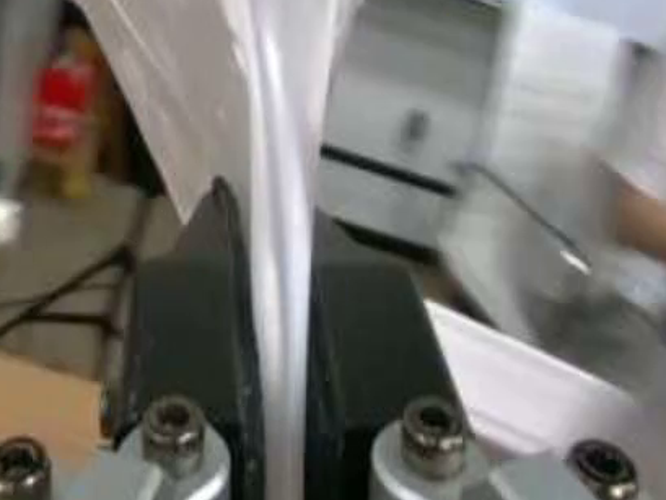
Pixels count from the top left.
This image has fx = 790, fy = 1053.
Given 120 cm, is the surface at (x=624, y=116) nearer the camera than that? No.
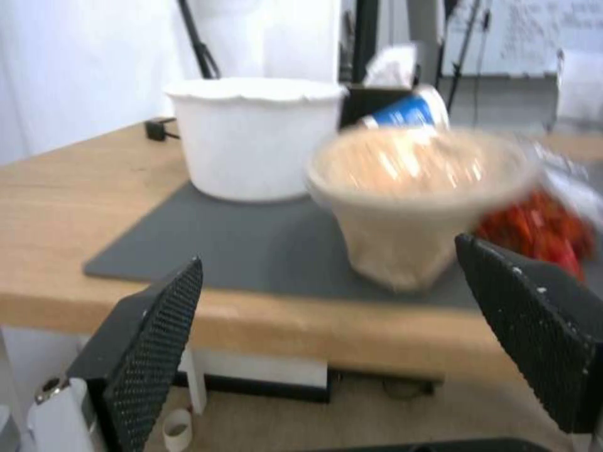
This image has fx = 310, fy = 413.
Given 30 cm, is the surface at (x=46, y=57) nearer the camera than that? No.
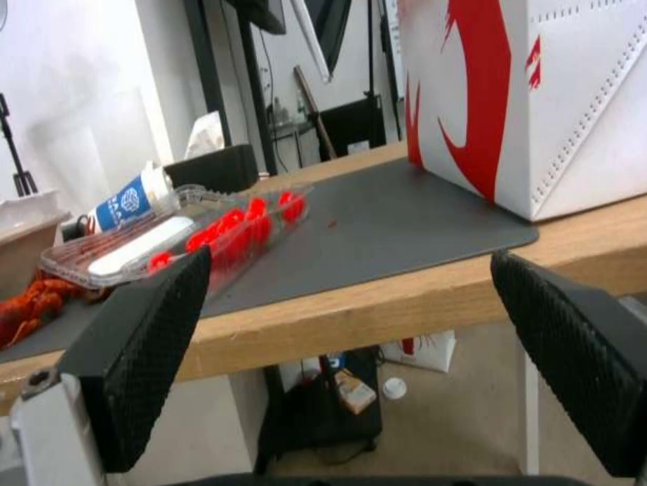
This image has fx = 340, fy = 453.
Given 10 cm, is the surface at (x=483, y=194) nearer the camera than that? No.
